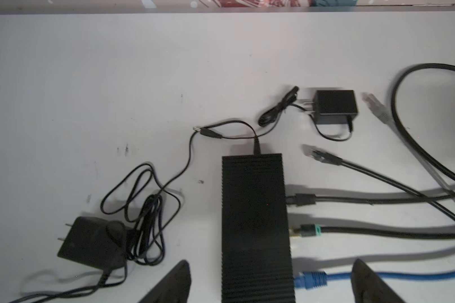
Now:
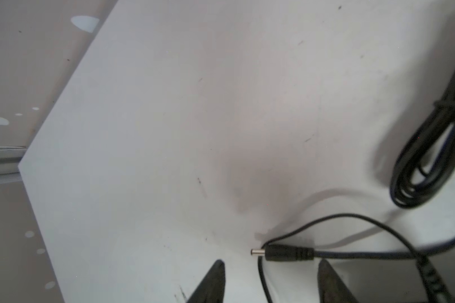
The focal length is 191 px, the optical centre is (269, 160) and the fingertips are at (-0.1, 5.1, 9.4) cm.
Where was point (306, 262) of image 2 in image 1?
[217, 139]
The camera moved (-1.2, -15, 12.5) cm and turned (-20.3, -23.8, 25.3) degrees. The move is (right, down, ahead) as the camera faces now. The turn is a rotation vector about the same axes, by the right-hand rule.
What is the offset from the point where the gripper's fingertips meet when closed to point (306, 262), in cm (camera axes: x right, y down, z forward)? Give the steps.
Same point in image 1: (217, 139)
Lens distortion: small
Without the rotation = (217, 139) rotated by (20.3, 23.8, -25.3) degrees = (275, 77)
Disparity in y = 77 − 262 = -185 px
Pixels from centre = 77 − 160 = -83 px
Depth = (focal length × move down − pixels from centre × move ahead) / disparity = (191 × (-15) − (-83) × 12.5) / (-185) = (-2865 − (-1037.5)) / (-185) = -1827.5 / (-185) = 9.9 cm
Right of the camera ≈ 1.9 cm
Down from the camera ≈ 5.0 cm
From the fingertips = (right, down, depth) − fingertips = (1.9, 5.0, 9.9) − (-0.1, 5.1, 9.4) = (2.0, -0.1, 0.5) cm
Between the fingers? maybe
